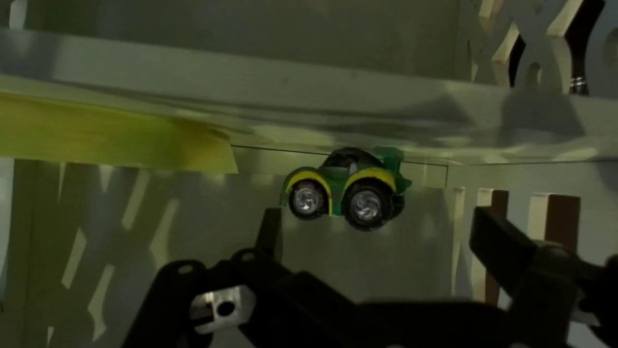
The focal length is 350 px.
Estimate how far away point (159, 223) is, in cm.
31.8
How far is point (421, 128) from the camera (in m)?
0.122
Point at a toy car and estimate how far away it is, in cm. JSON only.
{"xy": [340, 181], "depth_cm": 21.4}
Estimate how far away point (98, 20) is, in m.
0.321
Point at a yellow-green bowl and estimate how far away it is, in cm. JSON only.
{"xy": [111, 135], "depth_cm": 14.4}
